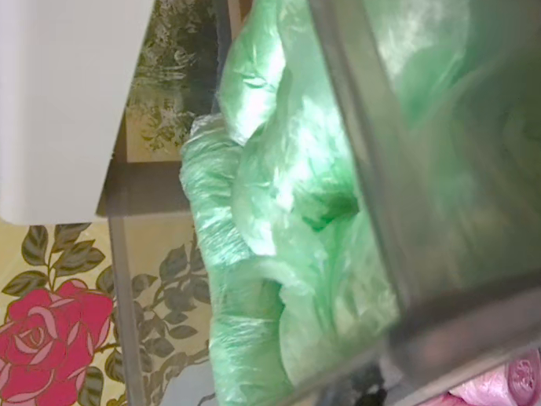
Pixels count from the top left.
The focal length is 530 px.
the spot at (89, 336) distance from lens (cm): 74
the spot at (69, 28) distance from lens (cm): 13
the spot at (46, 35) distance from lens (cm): 13
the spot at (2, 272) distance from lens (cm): 72
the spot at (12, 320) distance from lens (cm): 72
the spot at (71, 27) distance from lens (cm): 13
